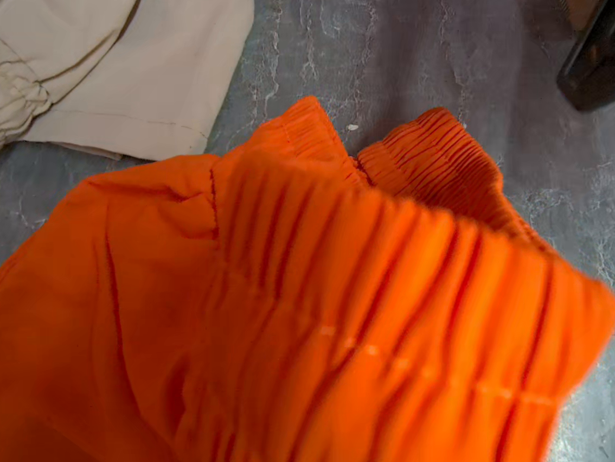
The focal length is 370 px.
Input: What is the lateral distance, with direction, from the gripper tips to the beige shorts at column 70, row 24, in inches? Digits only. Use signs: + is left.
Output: +6.3
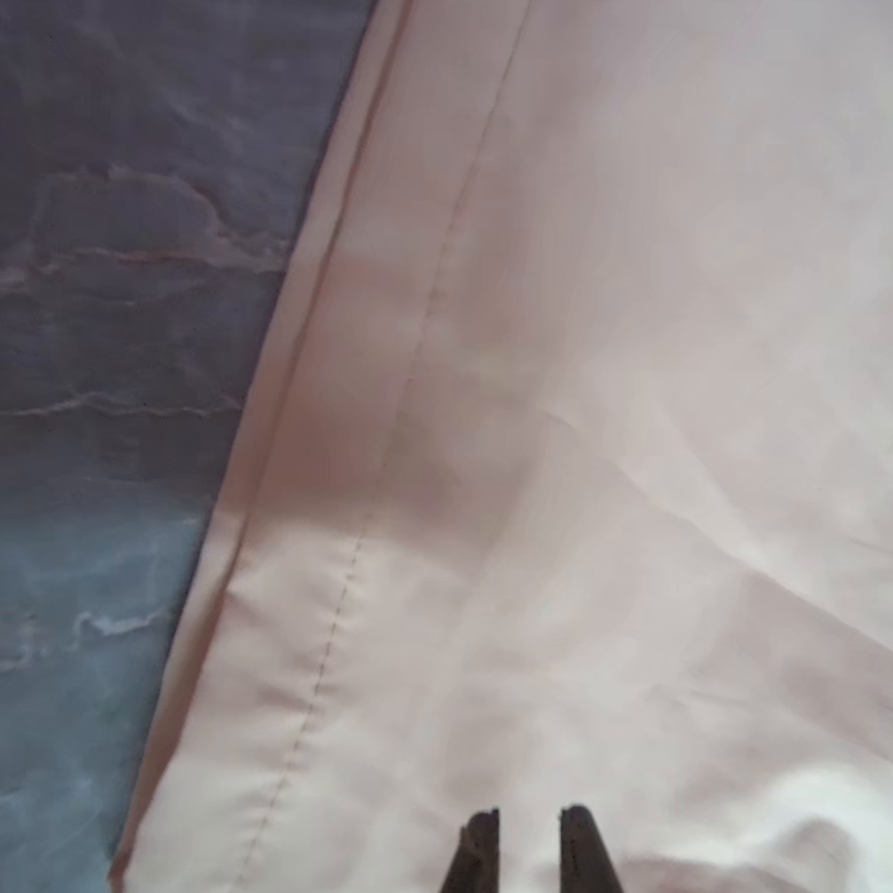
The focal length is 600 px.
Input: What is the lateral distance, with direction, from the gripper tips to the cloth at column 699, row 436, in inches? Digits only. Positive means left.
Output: -1.8
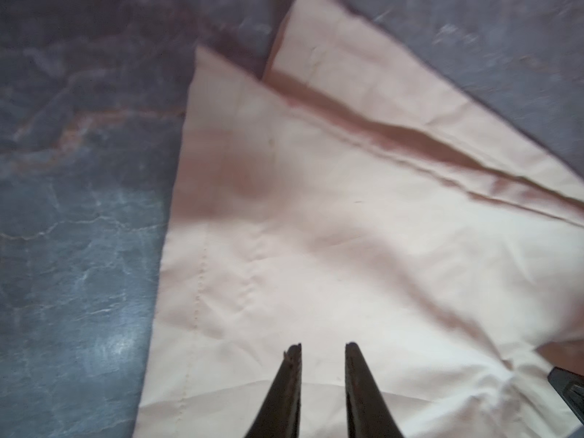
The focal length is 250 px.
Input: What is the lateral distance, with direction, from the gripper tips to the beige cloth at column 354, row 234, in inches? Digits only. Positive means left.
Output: -0.9
